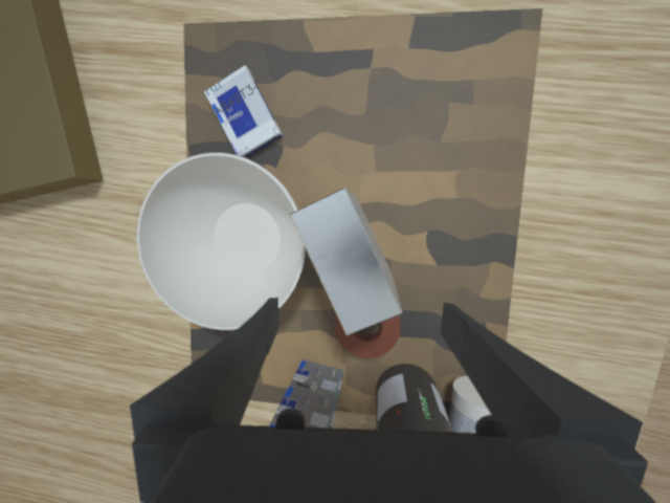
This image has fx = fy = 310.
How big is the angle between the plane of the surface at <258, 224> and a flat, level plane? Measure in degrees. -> 0°
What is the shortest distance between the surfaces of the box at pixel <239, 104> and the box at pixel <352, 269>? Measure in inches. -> 3.7 inches
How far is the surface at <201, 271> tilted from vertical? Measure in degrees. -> 41°
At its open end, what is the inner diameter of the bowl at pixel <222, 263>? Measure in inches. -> 6.1 inches
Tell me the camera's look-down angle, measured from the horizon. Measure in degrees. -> 80°
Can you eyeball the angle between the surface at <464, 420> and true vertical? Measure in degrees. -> 38°
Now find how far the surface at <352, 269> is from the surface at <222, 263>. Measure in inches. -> 8.0 inches
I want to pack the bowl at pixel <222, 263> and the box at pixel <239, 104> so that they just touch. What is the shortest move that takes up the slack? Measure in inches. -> 1.1 inches
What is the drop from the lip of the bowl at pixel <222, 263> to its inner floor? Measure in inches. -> 2.5 inches
